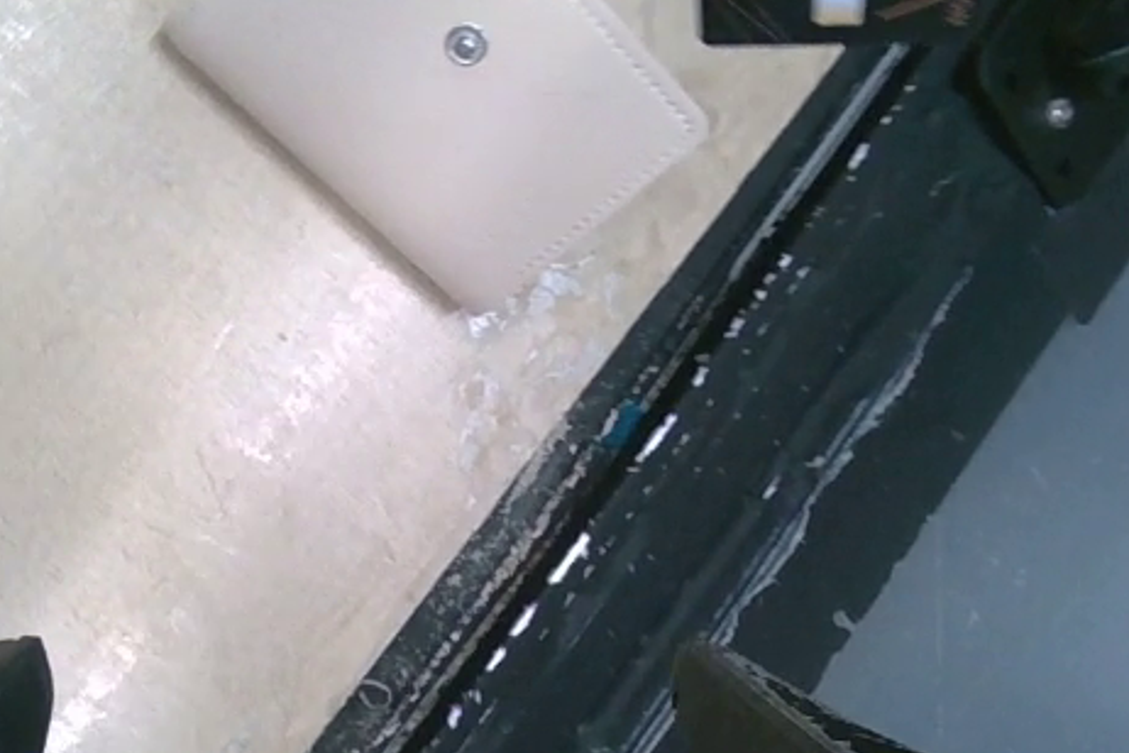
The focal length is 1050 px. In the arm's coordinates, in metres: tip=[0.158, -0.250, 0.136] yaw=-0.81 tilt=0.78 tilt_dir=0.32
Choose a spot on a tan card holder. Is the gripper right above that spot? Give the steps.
Tan card holder: pixel (392, 23)
Going straight down, the gripper lands at: (178, 509)
Offset right in the image ≈ 0.042 m
Offset up in the image ≈ 0.111 m
Image right, in the arm's axes = (cos(yaw), sin(yaw)) = (cos(-0.81), sin(-0.81)) = (0.689, -0.724)
Image up, in the arm's axes = (-sin(yaw), cos(yaw)) = (0.724, 0.689)
Move = offset right * image right + offset up * image up = 0.042 * (0.689, -0.724) + 0.111 * (0.724, 0.689) = (0.109, 0.046) m
Target = tip + move = (0.158, -0.250) + (0.109, 0.046) = (0.267, -0.204) m
Length of the move = sqrt(0.109^2 + 0.046^2) = 0.118 m
Lined up (within 0.02 m)? 0.118 >= 0.02, so no
